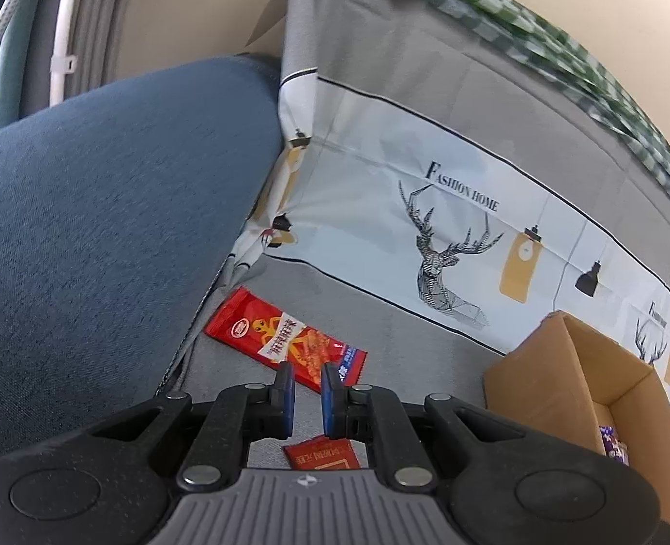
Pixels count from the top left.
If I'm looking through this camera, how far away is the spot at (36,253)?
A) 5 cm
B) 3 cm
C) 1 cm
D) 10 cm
D) 10 cm
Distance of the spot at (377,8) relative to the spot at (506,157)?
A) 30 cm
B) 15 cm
A) 30 cm
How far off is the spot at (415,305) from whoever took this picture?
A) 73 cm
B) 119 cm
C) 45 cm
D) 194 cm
C) 45 cm
